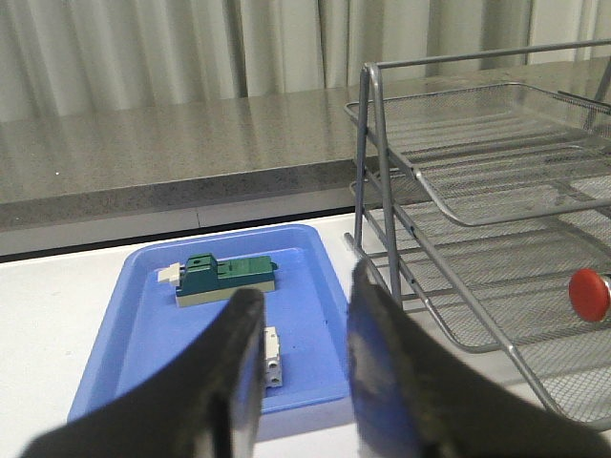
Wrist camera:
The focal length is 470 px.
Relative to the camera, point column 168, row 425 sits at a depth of 62 mm.
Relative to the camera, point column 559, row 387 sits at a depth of 415 mm.
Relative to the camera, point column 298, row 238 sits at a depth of 661 mm.
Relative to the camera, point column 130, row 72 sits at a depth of 1154 mm.
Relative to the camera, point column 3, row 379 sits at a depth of 479 mm.
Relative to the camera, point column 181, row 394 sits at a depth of 70 mm.
